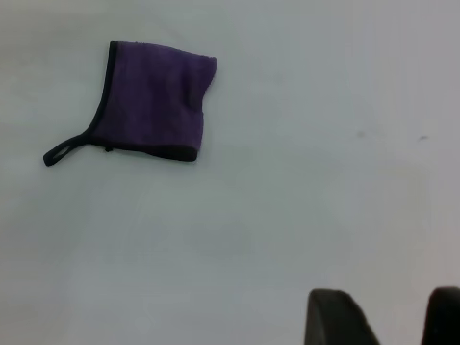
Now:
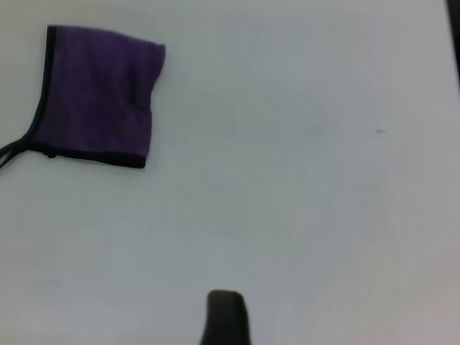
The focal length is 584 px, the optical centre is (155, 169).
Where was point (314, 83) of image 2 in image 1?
[357, 95]
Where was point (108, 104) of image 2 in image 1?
[162, 105]
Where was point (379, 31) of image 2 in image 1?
[418, 53]
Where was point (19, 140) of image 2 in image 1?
[80, 135]
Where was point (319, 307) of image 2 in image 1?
[370, 295]
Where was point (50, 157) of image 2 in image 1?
[107, 151]
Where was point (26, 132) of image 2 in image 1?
[87, 128]
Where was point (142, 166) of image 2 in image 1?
[194, 160]
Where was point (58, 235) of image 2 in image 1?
[112, 218]
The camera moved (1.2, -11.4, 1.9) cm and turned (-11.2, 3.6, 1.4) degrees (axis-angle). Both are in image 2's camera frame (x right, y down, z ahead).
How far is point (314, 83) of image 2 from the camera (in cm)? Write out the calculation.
In image 1: (357, 95)
Lens distortion: small
Corrected for the turn = (357, 95) rotated by (11.2, -3.6, -1.4) degrees = (322, -28)
Shift in y = -28 - 83 = -111 px
Pixels from centre = -28 - 169 = -197 px
Depth = (focal length * move down - pixels from centre * move ahead) / shift = (584 * (-11.4) - (-197) * 1.9) / (-111) = (-6657.6 - (-374.3)) / (-111) = -6283.3 / (-111) = 56.6 cm
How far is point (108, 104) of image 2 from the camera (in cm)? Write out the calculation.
In image 1: (162, 105)
Lens distortion: small
Corrected for the turn = (162, 105) rotated by (11.2, -3.6, -1.4) degrees = (122, -15)
Shift in y = -15 - 104 = -119 px
Pixels from centre = -15 - 169 = -184 px
Depth = (focal length * move down - pixels from centre * move ahead) / shift = (584 * (-11.4) - (-184) * 1.9) / (-119) = (-6657.6 - (-349.6)) / (-119) = -6308 / (-119) = 53.0 cm
